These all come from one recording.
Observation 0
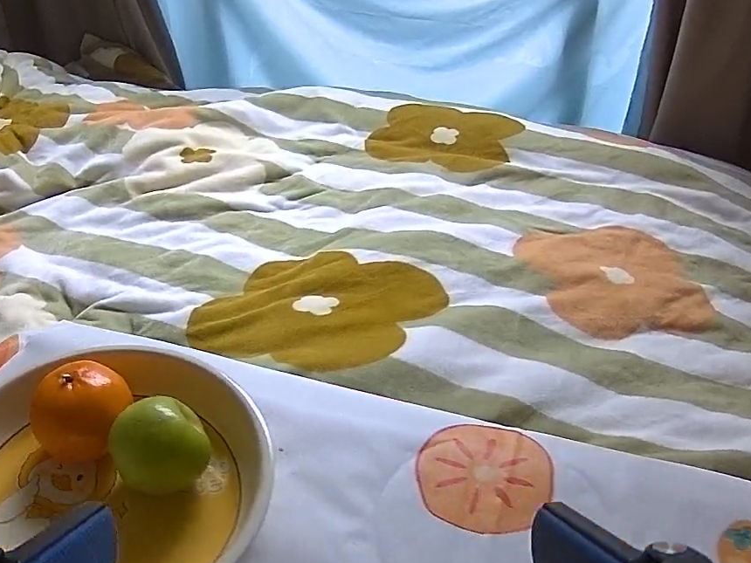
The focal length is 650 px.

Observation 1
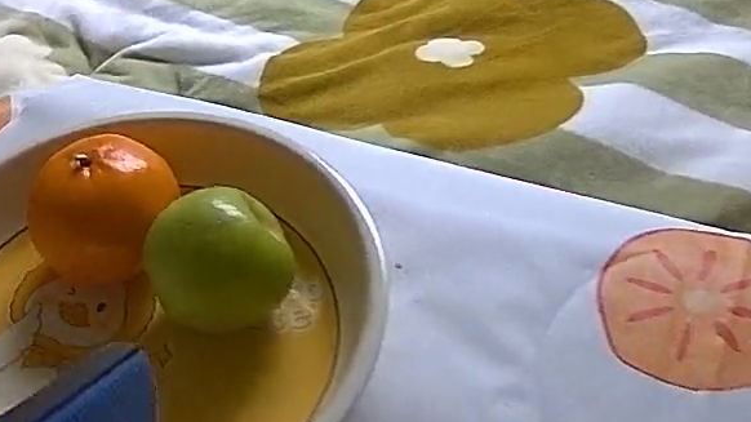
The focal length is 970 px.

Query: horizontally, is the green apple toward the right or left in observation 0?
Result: Left
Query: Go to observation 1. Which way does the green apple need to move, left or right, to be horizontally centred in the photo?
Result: Right
